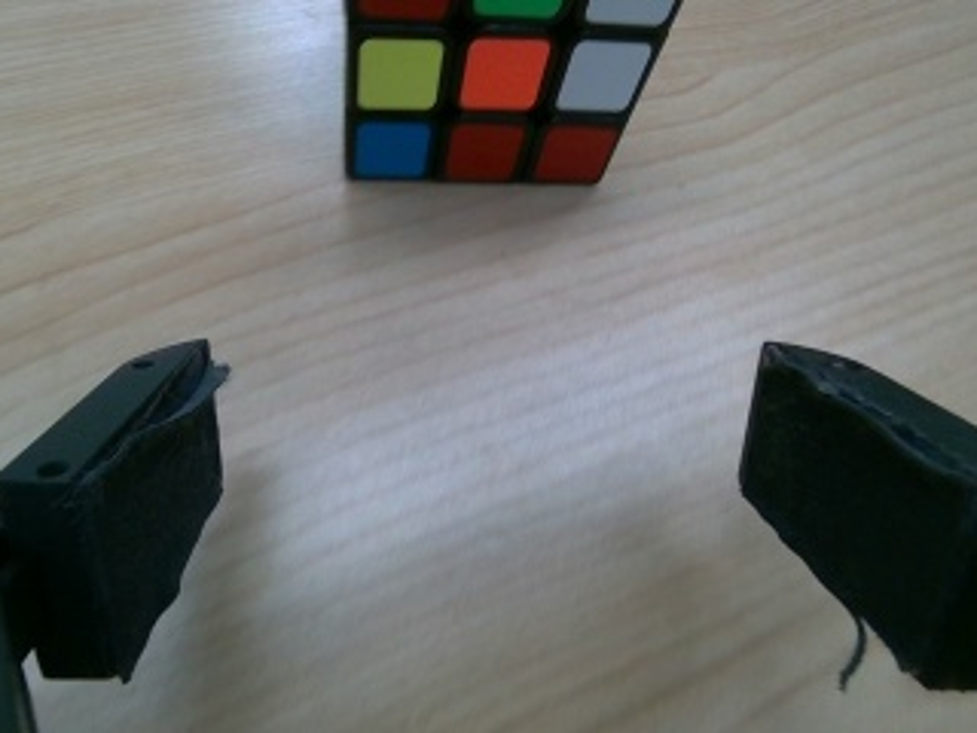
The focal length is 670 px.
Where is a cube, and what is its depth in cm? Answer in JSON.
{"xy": [502, 87], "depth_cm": 12.5}
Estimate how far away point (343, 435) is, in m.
0.116
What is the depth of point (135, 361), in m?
0.085
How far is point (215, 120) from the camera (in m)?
0.151
